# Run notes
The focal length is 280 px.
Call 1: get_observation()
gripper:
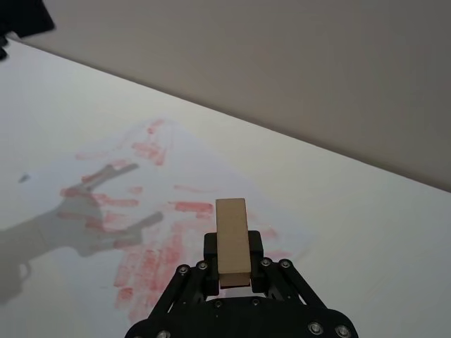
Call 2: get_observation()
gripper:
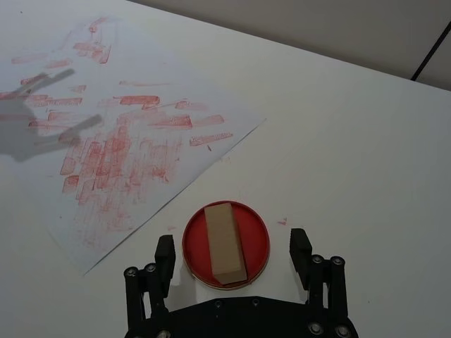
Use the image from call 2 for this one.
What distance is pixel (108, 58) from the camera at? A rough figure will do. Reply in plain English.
The camera is 32 cm from pixel (108, 58).
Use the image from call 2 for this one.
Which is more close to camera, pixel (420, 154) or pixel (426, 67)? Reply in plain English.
Pixel (420, 154), by the look of it.
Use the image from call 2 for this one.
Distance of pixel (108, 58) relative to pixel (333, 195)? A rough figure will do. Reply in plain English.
That's roughly 29 cm.
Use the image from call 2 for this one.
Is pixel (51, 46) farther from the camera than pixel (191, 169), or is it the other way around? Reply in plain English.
It would be pixel (51, 46).
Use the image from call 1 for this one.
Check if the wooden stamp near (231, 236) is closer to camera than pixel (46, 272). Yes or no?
Yes
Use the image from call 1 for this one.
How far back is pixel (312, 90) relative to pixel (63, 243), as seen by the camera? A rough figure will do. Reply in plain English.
Pixel (312, 90) is farther by 6 cm.
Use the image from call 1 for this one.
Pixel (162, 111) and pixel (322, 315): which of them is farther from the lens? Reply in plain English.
Probably pixel (162, 111).
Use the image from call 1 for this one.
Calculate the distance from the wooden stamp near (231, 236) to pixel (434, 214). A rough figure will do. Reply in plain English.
My estimate is 24 cm.
